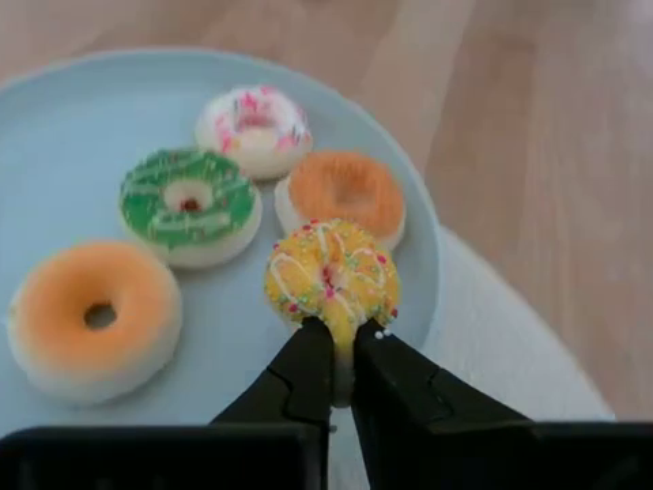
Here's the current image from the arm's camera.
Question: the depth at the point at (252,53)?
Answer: 9.7 in

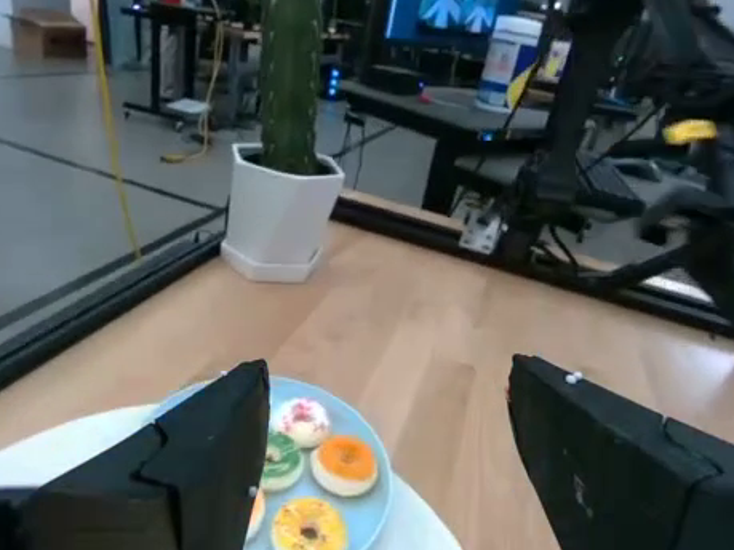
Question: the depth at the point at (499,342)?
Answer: 24.0 in

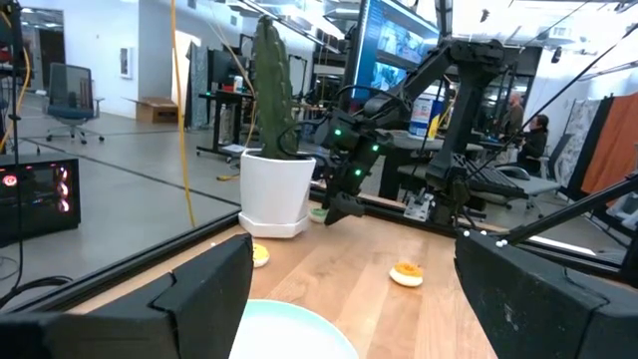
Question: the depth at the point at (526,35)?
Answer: 183.8 in

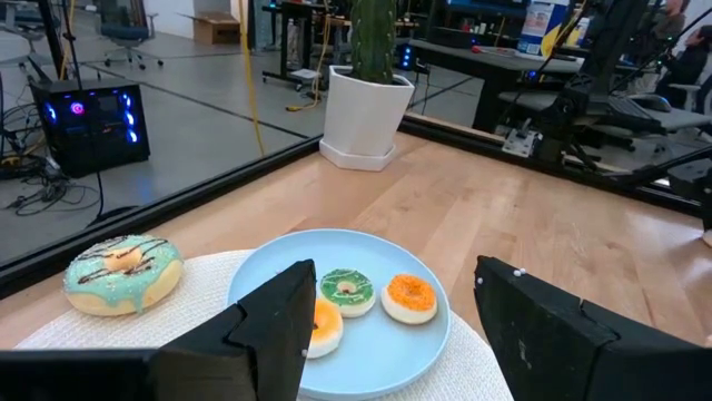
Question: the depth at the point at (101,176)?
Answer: 80.6 in

